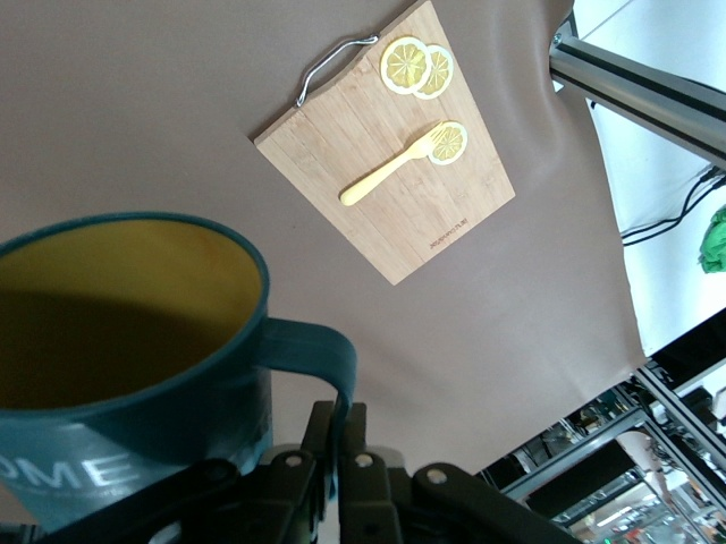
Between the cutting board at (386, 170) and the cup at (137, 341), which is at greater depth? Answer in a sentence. I'd go with the cutting board.
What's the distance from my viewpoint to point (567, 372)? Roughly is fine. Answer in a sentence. I'd estimate 124 centimetres.
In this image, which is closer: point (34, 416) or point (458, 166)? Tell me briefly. Point (34, 416).
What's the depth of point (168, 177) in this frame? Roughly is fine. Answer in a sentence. Its depth is about 49 centimetres.
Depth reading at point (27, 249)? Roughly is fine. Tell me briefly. 13 centimetres, roughly.
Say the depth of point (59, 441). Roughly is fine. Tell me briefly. About 9 centimetres from the camera.
